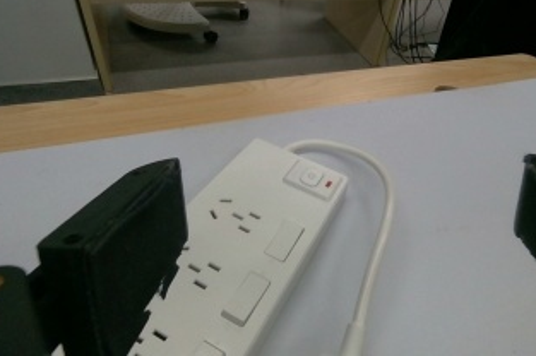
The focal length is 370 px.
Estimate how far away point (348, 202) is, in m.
0.30
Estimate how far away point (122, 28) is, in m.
1.76
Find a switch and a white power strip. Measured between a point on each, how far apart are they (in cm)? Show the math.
Switch: at (240, 308), depth ≈ 19.7 cm
White power strip: at (264, 206), depth ≈ 25.3 cm
Offset across the image ≈ 4.7 cm
Depth offset = 25.3 - 19.7 = 5.6 cm
Straight-line distance = √(offset across the image² + depth offset²) = √(4.7² + 5.6²) = 7.3 cm
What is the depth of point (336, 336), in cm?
21.8
